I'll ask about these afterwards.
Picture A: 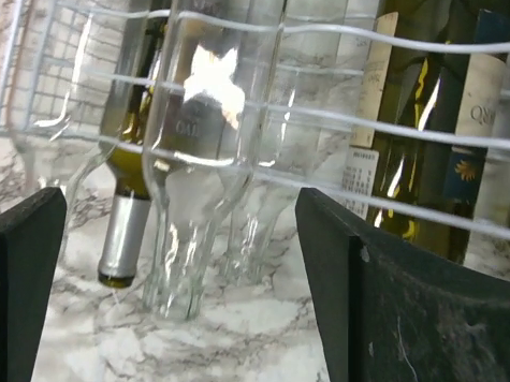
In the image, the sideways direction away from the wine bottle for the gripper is right.
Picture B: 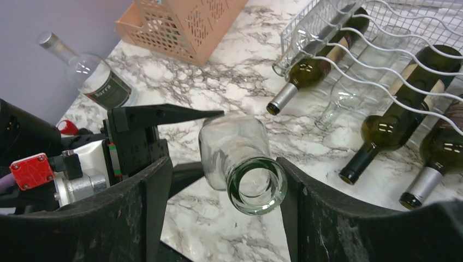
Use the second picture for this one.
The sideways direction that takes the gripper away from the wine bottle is left.
